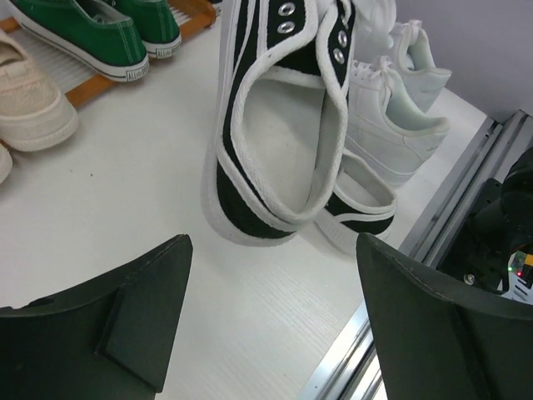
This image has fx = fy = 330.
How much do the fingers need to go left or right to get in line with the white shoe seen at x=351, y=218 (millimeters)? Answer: right: 83
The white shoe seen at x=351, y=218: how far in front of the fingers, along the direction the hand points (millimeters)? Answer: 127
